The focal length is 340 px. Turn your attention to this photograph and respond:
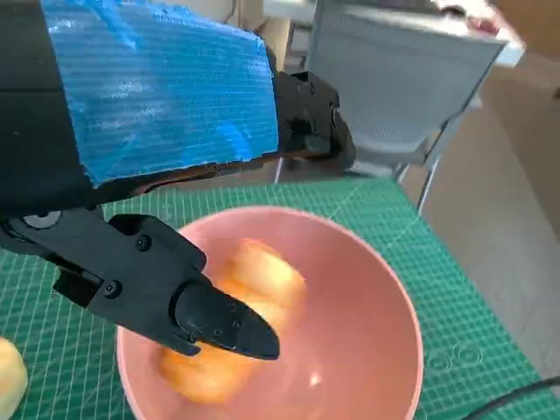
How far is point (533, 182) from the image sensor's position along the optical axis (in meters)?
1.836

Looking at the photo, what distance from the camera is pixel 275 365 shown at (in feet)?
0.943

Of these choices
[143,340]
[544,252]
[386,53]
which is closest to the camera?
[143,340]

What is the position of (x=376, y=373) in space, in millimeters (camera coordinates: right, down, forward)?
(72, 119, 251)

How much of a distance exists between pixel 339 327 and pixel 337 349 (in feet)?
0.059

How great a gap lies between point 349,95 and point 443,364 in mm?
709

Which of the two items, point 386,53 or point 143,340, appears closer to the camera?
point 143,340

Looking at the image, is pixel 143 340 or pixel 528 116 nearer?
pixel 143 340

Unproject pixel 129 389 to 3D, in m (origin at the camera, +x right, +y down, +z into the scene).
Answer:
(-0.079, 0.094, 0.180)

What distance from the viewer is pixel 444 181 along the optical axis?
1.741 metres

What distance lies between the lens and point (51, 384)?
265mm

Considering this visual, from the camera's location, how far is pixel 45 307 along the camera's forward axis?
0.308 m

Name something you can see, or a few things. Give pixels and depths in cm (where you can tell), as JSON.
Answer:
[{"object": "bowl", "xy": [367, 316], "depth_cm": 27.8}, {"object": "bread", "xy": [249, 293]}]

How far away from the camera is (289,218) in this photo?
30.0 cm

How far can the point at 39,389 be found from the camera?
0.855 ft

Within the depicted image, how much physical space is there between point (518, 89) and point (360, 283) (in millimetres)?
3116

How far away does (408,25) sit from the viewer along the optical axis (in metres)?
0.725

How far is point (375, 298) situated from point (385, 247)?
0.148 metres
